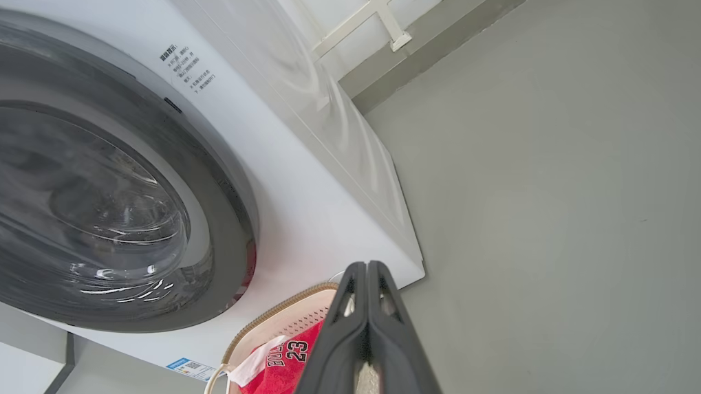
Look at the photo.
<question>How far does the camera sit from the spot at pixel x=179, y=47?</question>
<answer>35.6 cm.</answer>
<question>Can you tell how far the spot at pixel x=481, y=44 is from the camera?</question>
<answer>110.5 cm.</answer>
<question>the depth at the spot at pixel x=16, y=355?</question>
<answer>147.7 cm.</answer>
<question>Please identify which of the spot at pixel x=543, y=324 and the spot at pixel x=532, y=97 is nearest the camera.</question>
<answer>The spot at pixel x=543, y=324.</answer>
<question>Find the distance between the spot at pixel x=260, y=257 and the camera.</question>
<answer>53.2 cm.</answer>
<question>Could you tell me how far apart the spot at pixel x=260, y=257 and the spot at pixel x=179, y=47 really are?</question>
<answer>30.1 cm.</answer>
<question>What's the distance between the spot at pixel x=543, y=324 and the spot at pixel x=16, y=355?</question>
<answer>219.8 cm.</answer>
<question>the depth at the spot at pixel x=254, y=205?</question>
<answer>46.2 cm.</answer>
